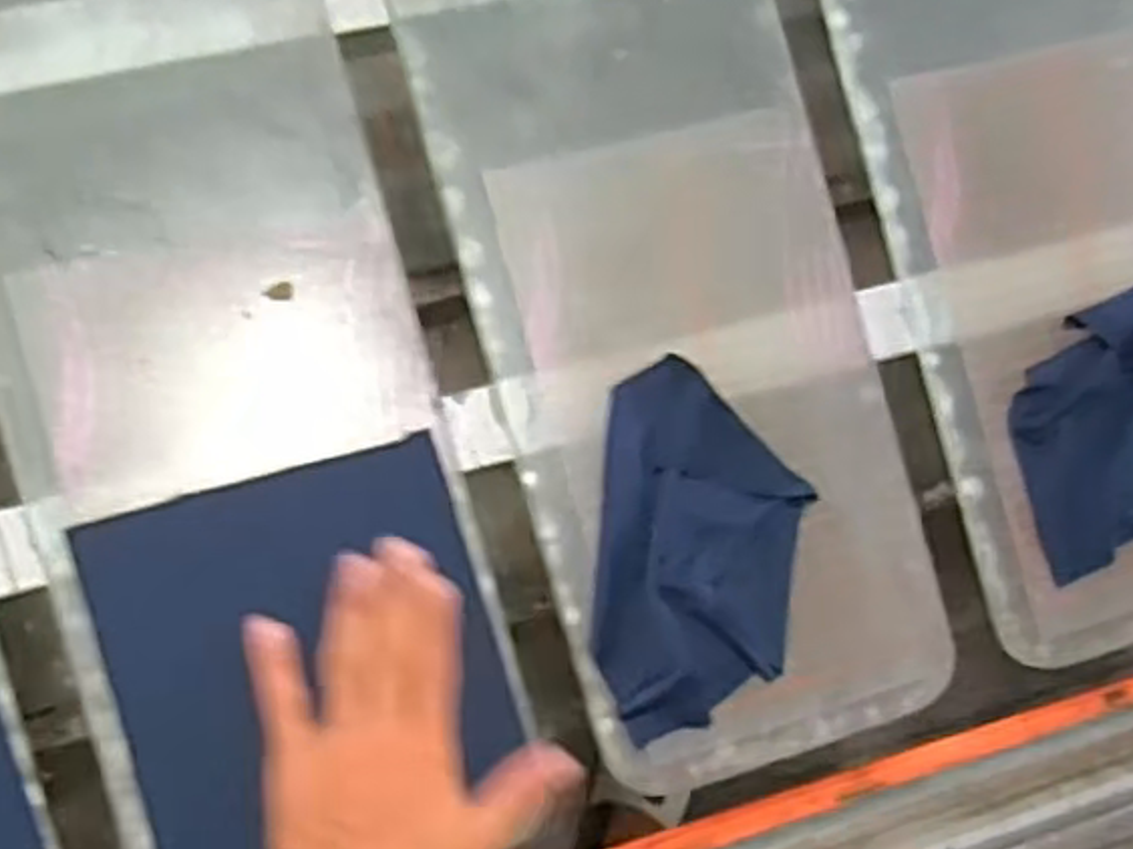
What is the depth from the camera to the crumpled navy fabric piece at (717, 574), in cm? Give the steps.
Edge pixels: (677, 354), (645, 748)
Actual size parallel to the image plane ≈ 20.3 cm
Apparent size = √((677 - 645)² + (748 - 354)²) = 395 px
Focal length ≈ 1230 px
Distance = focal length · actual size / apparent size = 1230 · 20.3 / 395 = 63.2 cm
